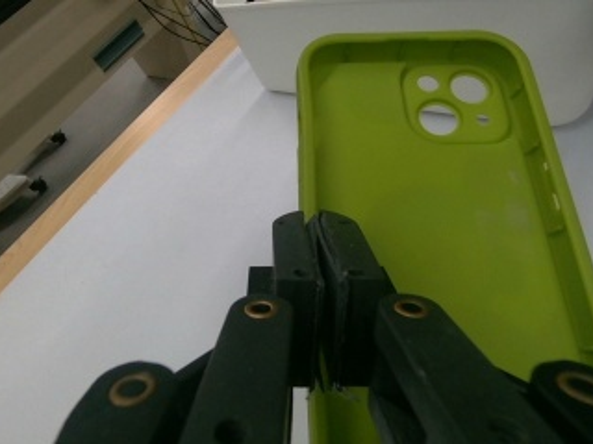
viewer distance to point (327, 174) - 11.2 cm
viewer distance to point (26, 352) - 30.3 cm
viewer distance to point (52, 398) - 26.8 cm
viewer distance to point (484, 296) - 9.9 cm
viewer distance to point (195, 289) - 28.0 cm
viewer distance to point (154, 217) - 34.3 cm
